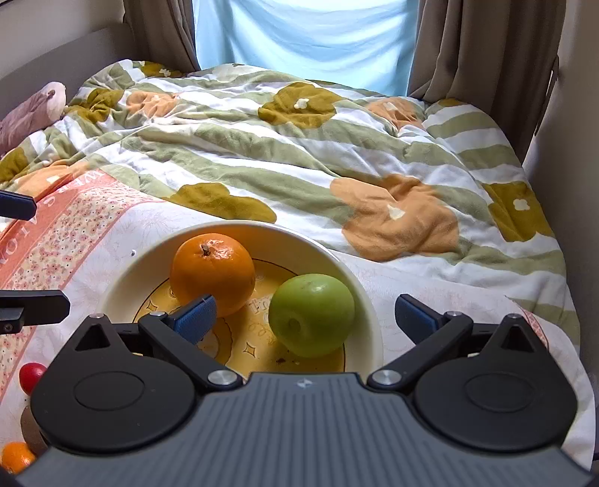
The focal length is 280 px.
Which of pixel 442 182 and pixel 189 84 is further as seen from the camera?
pixel 189 84

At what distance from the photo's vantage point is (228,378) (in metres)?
0.057

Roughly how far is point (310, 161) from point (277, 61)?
36.12 inches

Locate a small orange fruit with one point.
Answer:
(15, 455)

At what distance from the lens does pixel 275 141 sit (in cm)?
68.7

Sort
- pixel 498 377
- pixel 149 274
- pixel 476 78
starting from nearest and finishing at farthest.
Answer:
pixel 498 377 → pixel 149 274 → pixel 476 78

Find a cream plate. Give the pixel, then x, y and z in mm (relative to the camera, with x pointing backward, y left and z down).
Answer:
(123,269), at (-183, 139, 31)

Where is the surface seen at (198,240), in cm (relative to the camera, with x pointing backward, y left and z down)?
(-18.4, 7.2, 0.7)

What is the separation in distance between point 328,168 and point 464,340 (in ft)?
1.964

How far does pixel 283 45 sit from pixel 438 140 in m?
0.907

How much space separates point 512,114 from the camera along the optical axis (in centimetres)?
85.7

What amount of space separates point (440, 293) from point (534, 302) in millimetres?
329

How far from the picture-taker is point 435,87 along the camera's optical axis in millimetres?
879

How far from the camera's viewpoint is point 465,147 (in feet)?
2.439

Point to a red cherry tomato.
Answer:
(31, 377)

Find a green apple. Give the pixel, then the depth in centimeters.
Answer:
(311, 314), 15.3 centimeters

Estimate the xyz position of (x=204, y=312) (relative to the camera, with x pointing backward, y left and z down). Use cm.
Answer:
(-11.5, 4.4, 3.6)

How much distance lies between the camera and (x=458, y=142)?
76.3 cm

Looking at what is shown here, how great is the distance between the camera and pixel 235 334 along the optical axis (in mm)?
186

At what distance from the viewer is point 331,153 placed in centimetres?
65.9
